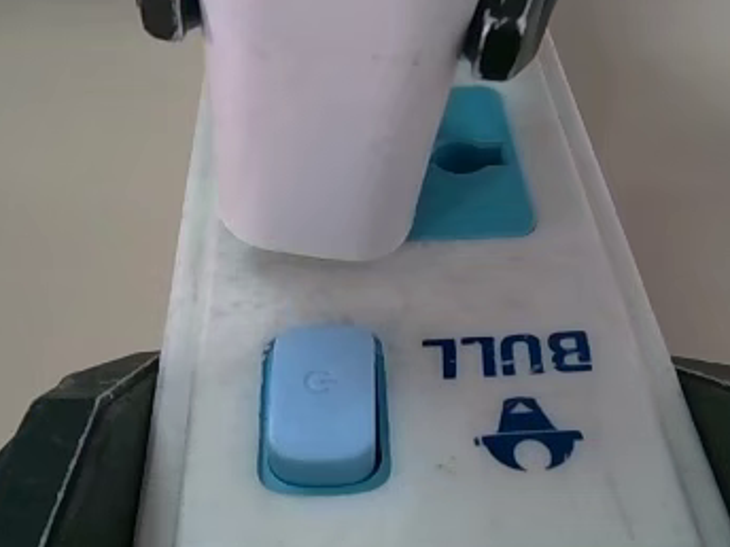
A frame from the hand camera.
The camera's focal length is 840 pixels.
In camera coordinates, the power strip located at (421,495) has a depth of 7.8cm.
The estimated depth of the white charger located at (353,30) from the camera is 7.2cm.
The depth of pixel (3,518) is 6.3cm.
